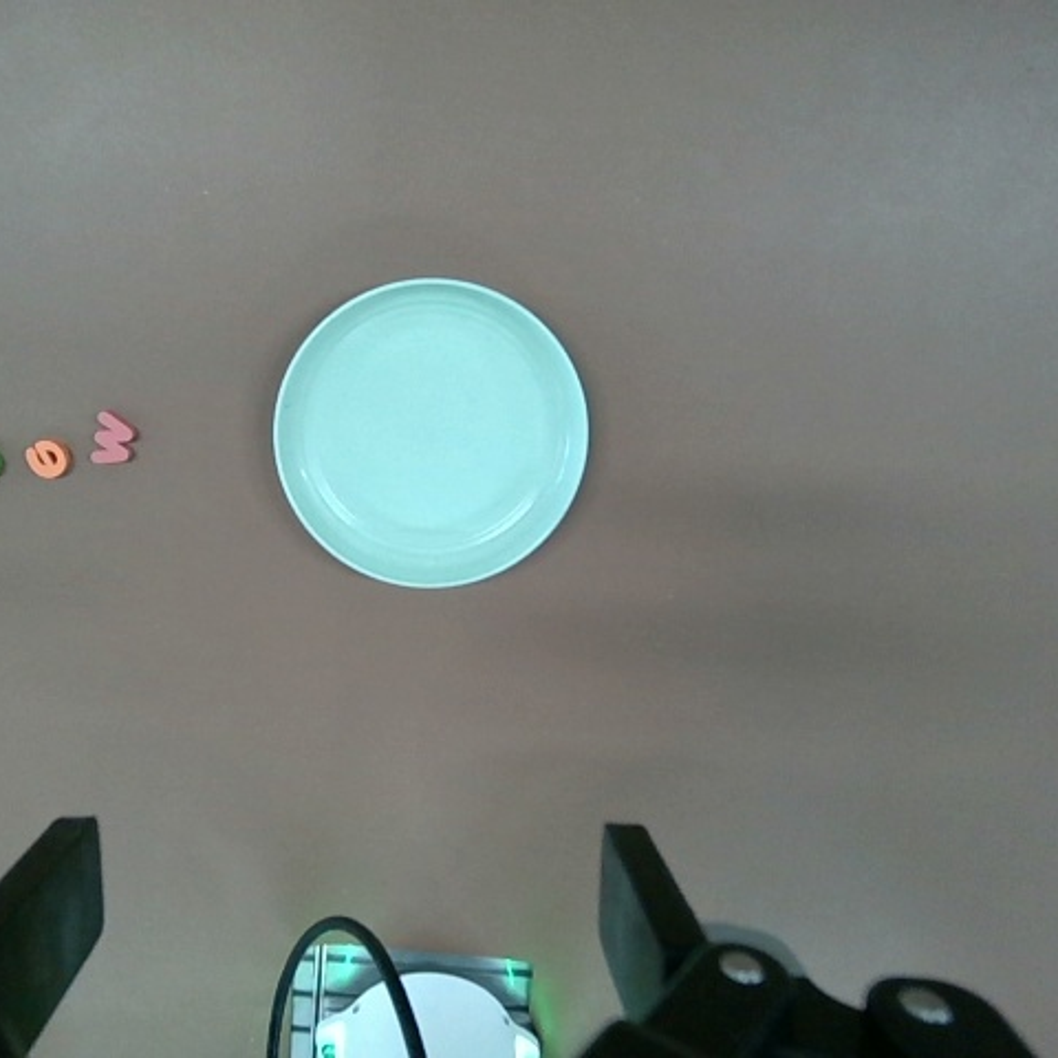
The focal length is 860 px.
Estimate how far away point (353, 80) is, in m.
0.500
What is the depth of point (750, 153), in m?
0.508
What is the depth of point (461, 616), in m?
0.603
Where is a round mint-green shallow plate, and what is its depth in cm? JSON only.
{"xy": [433, 402], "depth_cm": 55.4}
